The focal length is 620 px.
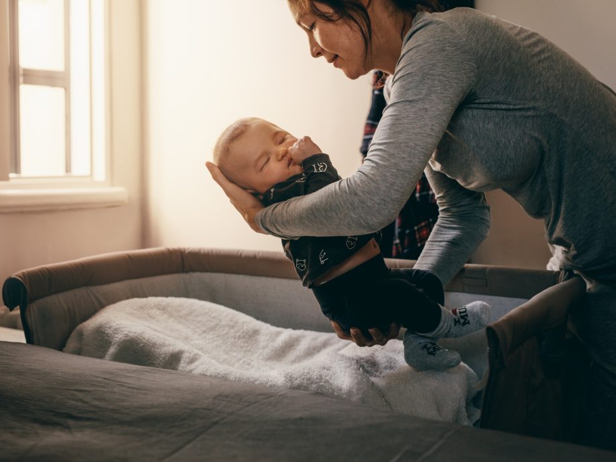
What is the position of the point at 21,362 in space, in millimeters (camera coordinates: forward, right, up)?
(1034, -483, -223)

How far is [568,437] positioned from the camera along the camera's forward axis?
1113 millimetres

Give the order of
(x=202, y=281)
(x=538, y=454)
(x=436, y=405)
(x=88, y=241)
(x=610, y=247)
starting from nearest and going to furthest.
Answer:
(x=538, y=454) < (x=610, y=247) < (x=436, y=405) < (x=202, y=281) < (x=88, y=241)

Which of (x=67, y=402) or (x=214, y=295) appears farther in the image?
(x=214, y=295)

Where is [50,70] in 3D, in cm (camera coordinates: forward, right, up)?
(250, -105, 66)

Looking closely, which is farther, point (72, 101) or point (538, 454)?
point (72, 101)

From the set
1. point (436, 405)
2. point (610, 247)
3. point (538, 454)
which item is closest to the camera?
point (538, 454)

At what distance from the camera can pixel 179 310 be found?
67.4 inches

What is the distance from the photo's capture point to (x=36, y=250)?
7.42ft

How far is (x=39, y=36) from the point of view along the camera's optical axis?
2.48 metres

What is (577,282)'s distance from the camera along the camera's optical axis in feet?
3.69

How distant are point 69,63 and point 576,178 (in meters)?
2.22

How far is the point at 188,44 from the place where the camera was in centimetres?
268

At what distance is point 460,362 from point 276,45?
1.58 meters

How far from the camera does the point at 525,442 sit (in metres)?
0.70

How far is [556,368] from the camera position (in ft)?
3.35

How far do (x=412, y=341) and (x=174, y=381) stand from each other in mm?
542

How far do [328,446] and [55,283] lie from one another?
110 centimetres

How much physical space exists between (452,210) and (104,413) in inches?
34.7

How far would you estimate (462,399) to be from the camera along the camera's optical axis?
1258 millimetres

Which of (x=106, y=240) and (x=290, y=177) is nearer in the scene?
(x=290, y=177)

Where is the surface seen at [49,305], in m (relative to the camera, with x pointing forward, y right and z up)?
(1.54, -0.65, -0.19)

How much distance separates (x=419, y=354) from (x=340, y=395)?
0.20 m
